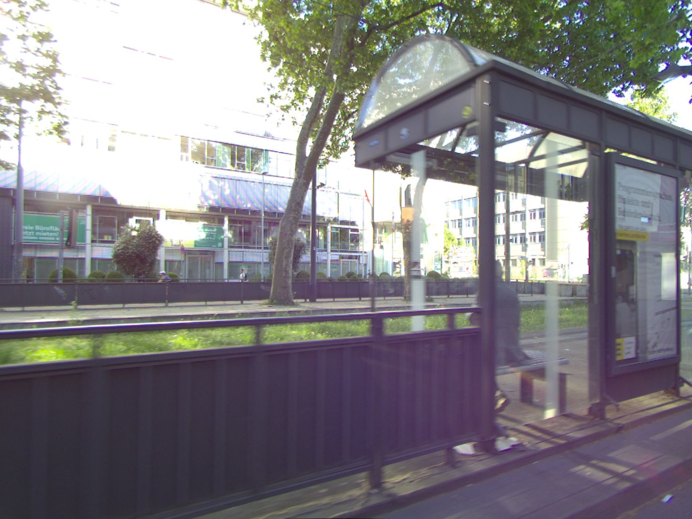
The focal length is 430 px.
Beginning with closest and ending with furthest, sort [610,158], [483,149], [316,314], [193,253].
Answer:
1. [483,149]
2. [610,158]
3. [316,314]
4. [193,253]

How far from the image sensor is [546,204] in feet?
11.0

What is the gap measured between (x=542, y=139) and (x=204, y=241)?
3809 cm

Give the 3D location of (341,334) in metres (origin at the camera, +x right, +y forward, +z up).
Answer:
(-0.11, 9.50, -1.61)

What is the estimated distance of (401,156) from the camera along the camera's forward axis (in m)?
4.78

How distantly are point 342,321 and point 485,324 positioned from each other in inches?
354

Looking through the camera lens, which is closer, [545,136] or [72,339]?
[545,136]

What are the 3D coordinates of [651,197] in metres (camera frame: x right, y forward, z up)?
(2.94, 4.15, 0.57)

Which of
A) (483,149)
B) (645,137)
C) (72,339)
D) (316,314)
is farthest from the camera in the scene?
(316,314)

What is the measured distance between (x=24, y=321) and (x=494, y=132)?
10674 millimetres

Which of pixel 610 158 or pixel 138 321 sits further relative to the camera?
pixel 138 321

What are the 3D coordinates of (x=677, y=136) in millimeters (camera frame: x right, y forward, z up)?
(3460, 4504, 1238)

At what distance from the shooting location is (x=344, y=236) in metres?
52.8

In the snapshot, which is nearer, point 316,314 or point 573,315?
point 316,314

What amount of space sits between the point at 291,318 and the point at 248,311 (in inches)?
49.5

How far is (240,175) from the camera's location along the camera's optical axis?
130 feet

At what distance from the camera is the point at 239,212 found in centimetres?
4014

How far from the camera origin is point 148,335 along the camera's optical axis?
9.06m

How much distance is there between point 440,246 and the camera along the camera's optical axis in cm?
5925

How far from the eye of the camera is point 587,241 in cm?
380

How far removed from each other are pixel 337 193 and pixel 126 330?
127 ft

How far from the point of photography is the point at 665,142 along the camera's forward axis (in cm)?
435

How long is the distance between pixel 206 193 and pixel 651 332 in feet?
124
